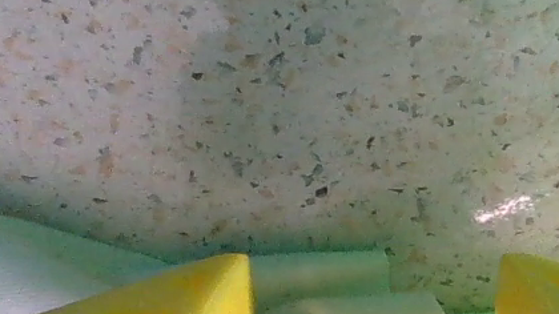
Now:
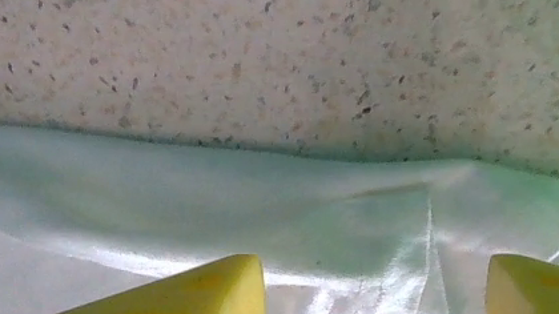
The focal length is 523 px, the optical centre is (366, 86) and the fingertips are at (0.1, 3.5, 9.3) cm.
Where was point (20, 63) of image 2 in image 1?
out of view
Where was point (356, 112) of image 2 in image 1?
[305, 196]
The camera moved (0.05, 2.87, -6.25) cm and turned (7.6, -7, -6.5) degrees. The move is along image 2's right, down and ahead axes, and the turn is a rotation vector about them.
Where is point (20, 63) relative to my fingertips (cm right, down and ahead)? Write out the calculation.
In image 1: out of view, so can't triangulate
Estimated depth ≈ 17.5 cm
Right of the camera = (x - centre x) · depth / focal length = (20 - 366) · 17.5 / 523 = -11.6 cm
Down from the camera = (y - centre y) · depth / focal length = (63 - 86) · 17.5 / 523 = -0.8 cm
Offset = (right, down, depth) - fingertips = (-11.6, -0.8, 17.5) - (0.1, 3.5, 9.3) = (-11.7, -4.3, 8.2) cm
Would closing now pinch that exact spot? no
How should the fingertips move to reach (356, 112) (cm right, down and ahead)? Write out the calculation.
In image 1: (305, 196)
Lens distortion: small
Without the rotation = (305, 196) rotated by (-7.6, 7, 6.5) degrees = (352, 265)
Shift in y = 265 - 112 = 153 px
Pixels from centre = 265 - 86 = 179 px
Depth = (focal length · move down - pixels from centre · move ahead) / shift = (523 · 2.87 - 179 · (-6.25)) / 153 = (1501.01 - (-1118.75)) / 153 = 2619.76 / 153 = 17.1 cm
Right of the camera = (x - centre x) · depth / focal length = (356 - 366) · 17.1 / 523 = -0.3 cm
Down from the camera = (y - centre y) · depth / focal length = (112 - 86) · 17.1 / 523 = 0.9 cm
Offset = (right, down, depth) - fingertips = (-0.3, 0.9, 17.1) - (0.1, 3.5, 9.3) = (-0.4, -2.6, 7.8) cm
Would closing now pinch that exact spot? no
